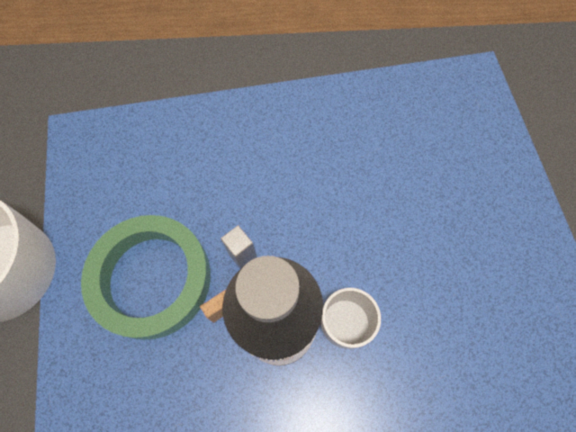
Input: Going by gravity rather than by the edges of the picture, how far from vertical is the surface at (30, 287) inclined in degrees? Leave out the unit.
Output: 4
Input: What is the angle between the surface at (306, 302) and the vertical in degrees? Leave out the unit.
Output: 25
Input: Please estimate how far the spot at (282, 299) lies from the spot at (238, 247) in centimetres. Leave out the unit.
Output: 15
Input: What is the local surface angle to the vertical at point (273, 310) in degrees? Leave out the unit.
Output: 90
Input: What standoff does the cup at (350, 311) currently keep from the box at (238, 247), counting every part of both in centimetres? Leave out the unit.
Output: 7
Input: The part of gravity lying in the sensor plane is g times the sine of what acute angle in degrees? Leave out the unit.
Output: 21
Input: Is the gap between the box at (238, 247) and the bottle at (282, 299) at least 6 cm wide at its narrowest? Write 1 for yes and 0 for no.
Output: 0
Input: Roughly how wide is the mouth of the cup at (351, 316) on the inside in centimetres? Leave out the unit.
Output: 4
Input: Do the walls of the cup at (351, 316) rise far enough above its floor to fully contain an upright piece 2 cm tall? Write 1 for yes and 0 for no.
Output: 1
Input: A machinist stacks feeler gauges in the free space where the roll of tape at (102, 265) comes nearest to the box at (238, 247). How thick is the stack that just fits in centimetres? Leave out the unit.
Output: 2
